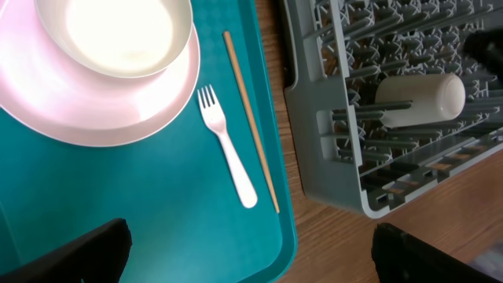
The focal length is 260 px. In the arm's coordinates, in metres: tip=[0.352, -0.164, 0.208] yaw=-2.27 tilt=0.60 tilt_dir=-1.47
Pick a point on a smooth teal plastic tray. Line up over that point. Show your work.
Smooth teal plastic tray: at (154, 181)
Spot straight below the gripper: (170, 164)
Offset right in the picture: about -0.017 m
Offset up in the picture: about -0.018 m
Picture right, in the arm's axes = (cos(yaw), sin(yaw)) = (cos(-2.27), sin(-2.27)) = (-0.644, -0.765)
Picture up, in the arm's axes = (-sin(yaw), cos(yaw)) = (0.765, -0.644)
Move = offset right * picture right + offset up * picture up = -0.017 * (-0.644, -0.765) + (-0.018) * (0.765, -0.644) = (-0.003, 0.025) m
New position = tip + move = (0.352, -0.164) + (-0.003, 0.025) = (0.349, -0.139) m
Length of the move = sqrt((-0.003)^2 + 0.025^2) = 0.025 m
Lined up to begin with (within 0.02 m)? 0.025 >= 0.02, so no
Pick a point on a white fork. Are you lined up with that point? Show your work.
White fork: at (214, 117)
Spot straight below the gripper: (170, 164)
Offset right in the picture: about 0.049 m
Offset up in the picture: about 0.054 m
Picture right, in the arm's axes = (cos(yaw), sin(yaw)) = (cos(-2.27), sin(-2.27)) = (-0.644, -0.765)
Picture up, in the arm's axes = (-sin(yaw), cos(yaw)) = (0.765, -0.644)
Move = offset right * picture right + offset up * picture up = 0.049 * (-0.644, -0.765) + 0.054 * (0.765, -0.644) = (0.010, -0.072) m
New position = tip + move = (0.352, -0.164) + (0.010, -0.072) = (0.362, -0.236) m
Length of the move = sqrt(0.010^2 + (-0.072)^2) = 0.073 m
Lined up (within 0.02 m)? 0.073 >= 0.02, so no
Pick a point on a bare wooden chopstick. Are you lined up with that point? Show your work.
Bare wooden chopstick: at (228, 38)
Spot straight below the gripper: (170, 164)
Offset right in the picture: about 0.065 m
Offset up in the picture: about 0.148 m
Picture right, in the arm's axes = (cos(yaw), sin(yaw)) = (cos(-2.27), sin(-2.27)) = (-0.644, -0.765)
Picture up, in the arm's axes = (-sin(yaw), cos(yaw)) = (0.765, -0.644)
Move = offset right * picture right + offset up * picture up = 0.065 * (-0.644, -0.765) + 0.148 * (0.765, -0.644) = (0.071, -0.145) m
New position = tip + move = (0.352, -0.164) + (0.071, -0.145) = (0.423, -0.309) m
Length of the move = sqrt(0.071^2 + (-0.145)^2) = 0.161 m
Lined up (within 0.02 m)? 0.161 >= 0.02, so no
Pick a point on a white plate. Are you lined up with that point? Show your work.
White plate: at (91, 109)
Spot straight below the gripper: (170, 164)
Offset right in the picture: about -0.075 m
Offset up in the picture: about 0.058 m
Picture right, in the arm's axes = (cos(yaw), sin(yaw)) = (cos(-2.27), sin(-2.27)) = (-0.644, -0.765)
Picture up, in the arm's axes = (-sin(yaw), cos(yaw)) = (0.765, -0.644)
Move = offset right * picture right + offset up * picture up = -0.075 * (-0.644, -0.765) + 0.058 * (0.765, -0.644) = (0.093, 0.020) m
New position = tip + move = (0.352, -0.164) + (0.093, 0.020) = (0.445, -0.144) m
Length of the move = sqrt(0.093^2 + 0.020^2) = 0.095 m
Lined up (within 0.02 m)? 0.095 >= 0.02, so no
